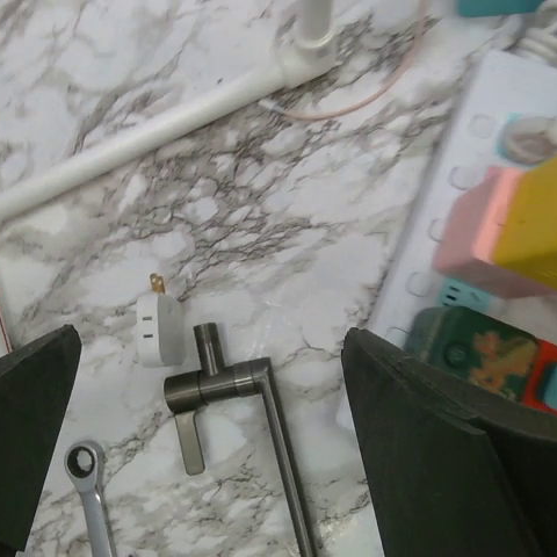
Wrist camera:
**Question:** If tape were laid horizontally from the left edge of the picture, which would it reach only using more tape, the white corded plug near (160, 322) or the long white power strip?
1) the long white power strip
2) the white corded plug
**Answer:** 1

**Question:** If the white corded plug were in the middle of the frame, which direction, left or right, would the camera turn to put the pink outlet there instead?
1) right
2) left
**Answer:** 1

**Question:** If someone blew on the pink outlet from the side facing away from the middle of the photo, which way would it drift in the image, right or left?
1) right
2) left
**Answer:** 2

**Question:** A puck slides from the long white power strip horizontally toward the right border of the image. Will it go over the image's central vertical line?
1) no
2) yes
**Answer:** 1

